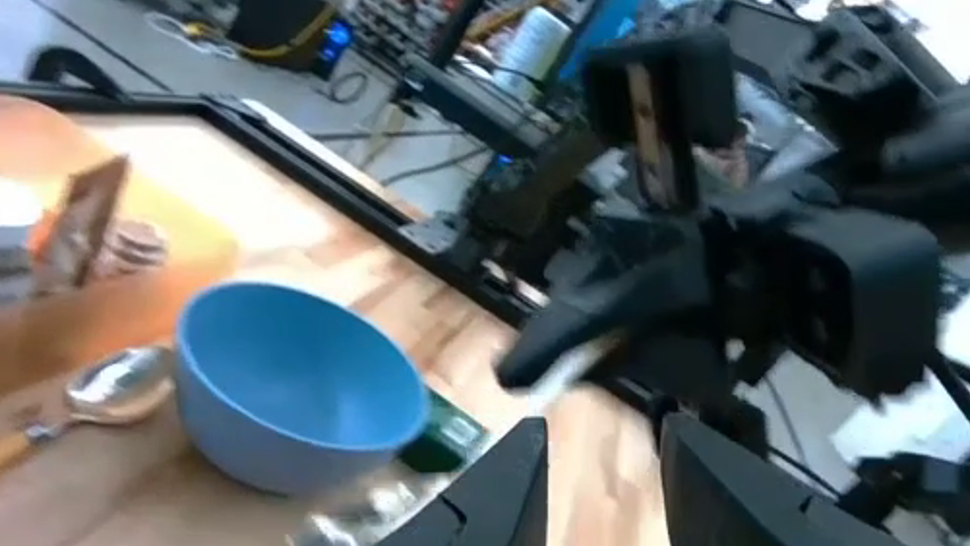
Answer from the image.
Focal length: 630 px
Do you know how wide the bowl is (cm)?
14.4 cm.
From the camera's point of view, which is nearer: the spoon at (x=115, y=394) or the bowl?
The spoon.
